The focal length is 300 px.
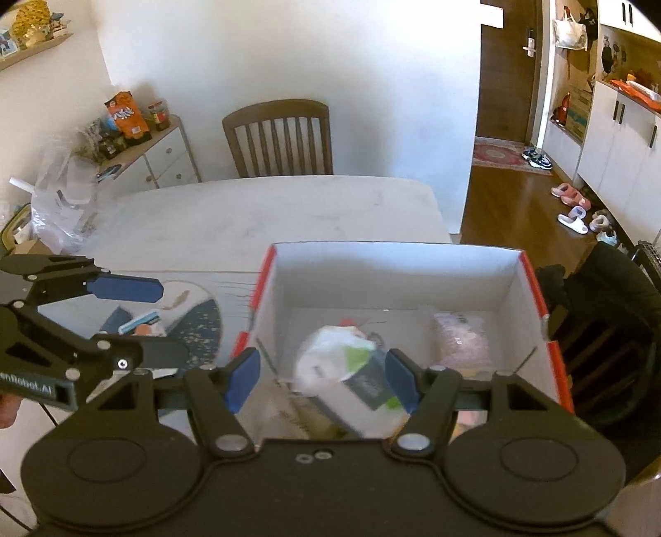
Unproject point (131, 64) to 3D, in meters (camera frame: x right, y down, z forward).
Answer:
(-0.875, -0.995, 0.929)

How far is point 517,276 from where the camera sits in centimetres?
28.8

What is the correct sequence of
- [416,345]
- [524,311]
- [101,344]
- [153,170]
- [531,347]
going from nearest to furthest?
[101,344], [531,347], [524,311], [416,345], [153,170]

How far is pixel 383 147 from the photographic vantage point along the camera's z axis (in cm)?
117.7

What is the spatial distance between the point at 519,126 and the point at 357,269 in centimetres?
299.6

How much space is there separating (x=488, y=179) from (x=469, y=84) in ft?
4.009

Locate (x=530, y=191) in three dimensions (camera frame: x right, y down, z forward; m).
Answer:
(1.512, -0.670, 1.810)

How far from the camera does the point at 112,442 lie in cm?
4.5

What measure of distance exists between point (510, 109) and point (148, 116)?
2838 mm

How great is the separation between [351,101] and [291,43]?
33.7cm

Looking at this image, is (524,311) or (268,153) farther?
(268,153)

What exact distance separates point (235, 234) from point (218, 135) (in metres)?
0.954

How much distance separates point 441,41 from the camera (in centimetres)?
79.6

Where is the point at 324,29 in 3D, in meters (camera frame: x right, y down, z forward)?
(0.002, -0.914, 0.836)

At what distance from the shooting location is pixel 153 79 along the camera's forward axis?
39.22 inches

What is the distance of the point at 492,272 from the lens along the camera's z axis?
1.002 ft

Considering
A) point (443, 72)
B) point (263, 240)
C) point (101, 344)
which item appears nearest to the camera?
point (101, 344)

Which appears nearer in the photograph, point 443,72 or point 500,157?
point 443,72

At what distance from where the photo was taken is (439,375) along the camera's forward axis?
0.308 ft

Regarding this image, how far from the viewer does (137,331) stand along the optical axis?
0.379m

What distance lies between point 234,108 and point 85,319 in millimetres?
1055

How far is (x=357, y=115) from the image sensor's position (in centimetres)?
108.9
